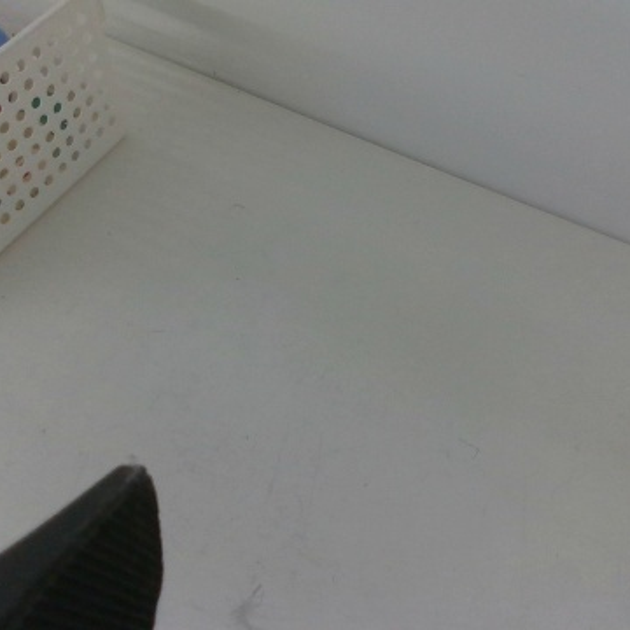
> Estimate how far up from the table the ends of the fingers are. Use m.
The drop is 0.35 meters.
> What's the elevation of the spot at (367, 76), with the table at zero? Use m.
It's 0.06 meters up.
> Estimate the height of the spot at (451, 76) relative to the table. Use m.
It's 0.09 meters up.
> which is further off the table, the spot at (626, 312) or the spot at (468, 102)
It's the spot at (468, 102).
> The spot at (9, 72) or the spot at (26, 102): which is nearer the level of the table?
It's the spot at (26, 102).
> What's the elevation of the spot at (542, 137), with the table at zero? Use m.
Its height is 0.07 meters.
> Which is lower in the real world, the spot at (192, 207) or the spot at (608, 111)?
The spot at (192, 207) is lower.
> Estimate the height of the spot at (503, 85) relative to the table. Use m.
It's 0.10 meters up.
